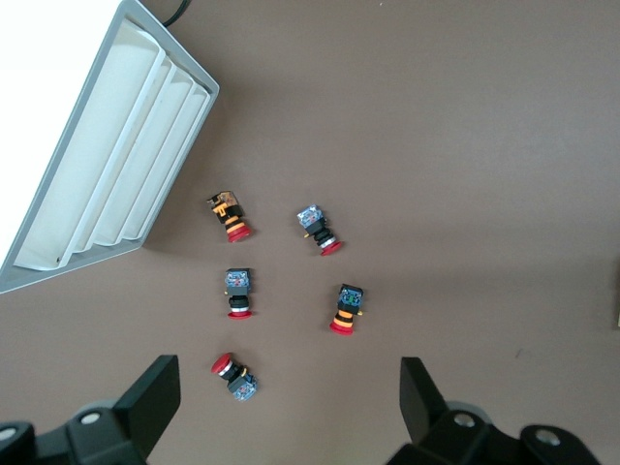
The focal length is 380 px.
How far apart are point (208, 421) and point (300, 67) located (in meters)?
0.609

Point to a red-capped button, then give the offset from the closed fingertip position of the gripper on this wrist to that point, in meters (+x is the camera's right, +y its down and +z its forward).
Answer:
[235, 375], offset (-0.116, 0.165, 0.450)

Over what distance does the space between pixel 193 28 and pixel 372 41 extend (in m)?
0.274

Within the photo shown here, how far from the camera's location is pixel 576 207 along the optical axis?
597 mm

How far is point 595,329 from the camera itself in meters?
0.621

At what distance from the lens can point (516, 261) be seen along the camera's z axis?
608 mm

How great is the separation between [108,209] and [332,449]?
1.742 feet

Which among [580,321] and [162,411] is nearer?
[162,411]

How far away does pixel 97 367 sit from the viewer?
0.638m

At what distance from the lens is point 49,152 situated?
0.311 meters

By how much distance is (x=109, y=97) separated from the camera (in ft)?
1.125

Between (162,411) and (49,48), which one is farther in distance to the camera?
(49,48)

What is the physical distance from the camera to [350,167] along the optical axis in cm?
59.3

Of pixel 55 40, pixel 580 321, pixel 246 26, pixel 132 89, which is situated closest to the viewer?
pixel 55 40

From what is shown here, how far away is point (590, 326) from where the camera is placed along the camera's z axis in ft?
2.036

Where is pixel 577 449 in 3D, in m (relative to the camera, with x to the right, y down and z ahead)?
(0.065, 0.053, 0.092)

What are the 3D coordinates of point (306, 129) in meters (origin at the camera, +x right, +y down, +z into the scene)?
(-0.010, -0.168, 0.586)

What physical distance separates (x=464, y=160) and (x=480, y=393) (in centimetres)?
39.4
